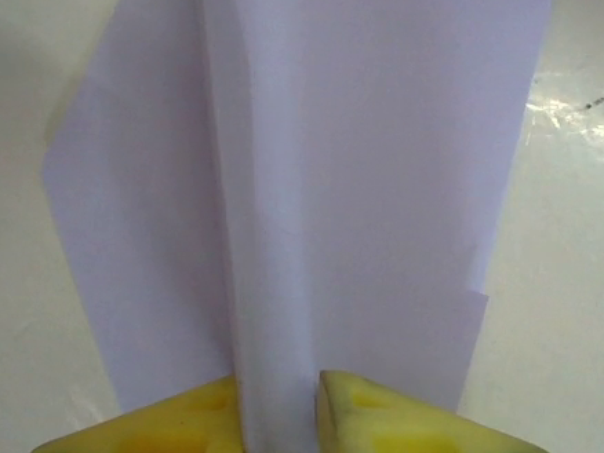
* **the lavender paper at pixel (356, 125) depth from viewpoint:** 10.8 centimeters
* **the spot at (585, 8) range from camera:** 10.8 centimeters
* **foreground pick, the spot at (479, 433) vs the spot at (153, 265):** the spot at (479, 433)
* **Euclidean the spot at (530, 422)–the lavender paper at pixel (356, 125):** 6.1 centimeters
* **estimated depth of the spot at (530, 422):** 9.1 centimeters
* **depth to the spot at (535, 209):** 9.9 centimeters
